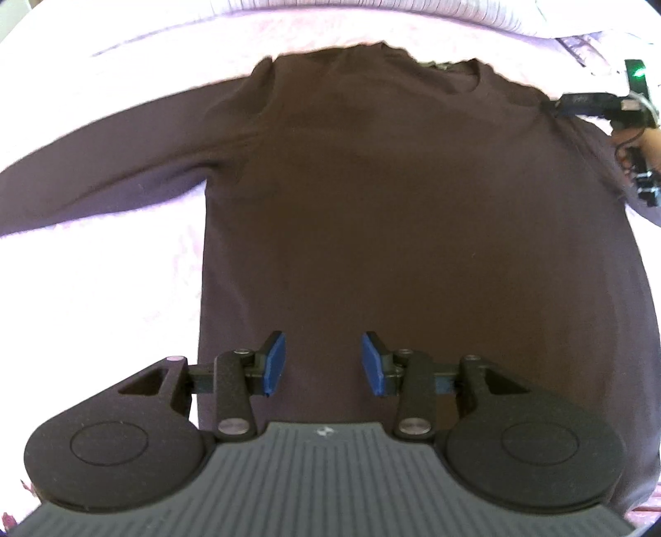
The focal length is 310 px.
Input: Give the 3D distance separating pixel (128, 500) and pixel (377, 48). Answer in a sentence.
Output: Measured in 3D, the distance from pixel (128, 500) to pixel (377, 48) is 43.7 cm.
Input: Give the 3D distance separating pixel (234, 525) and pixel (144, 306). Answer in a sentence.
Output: Measured in 3D, the distance from pixel (234, 525) to pixel (144, 306) is 18.8 cm.
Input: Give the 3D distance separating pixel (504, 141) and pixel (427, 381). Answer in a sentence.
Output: Measured in 3D, the distance from pixel (504, 141) to pixel (427, 381) is 29.4 cm.
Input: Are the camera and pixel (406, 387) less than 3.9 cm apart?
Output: No
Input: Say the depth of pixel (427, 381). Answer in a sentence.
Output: The camera's distance to pixel (427, 381) comes out to 8.1 cm.
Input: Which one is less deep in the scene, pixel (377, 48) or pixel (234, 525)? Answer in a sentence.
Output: Between pixel (377, 48) and pixel (234, 525), the one more in the foreground is pixel (234, 525).
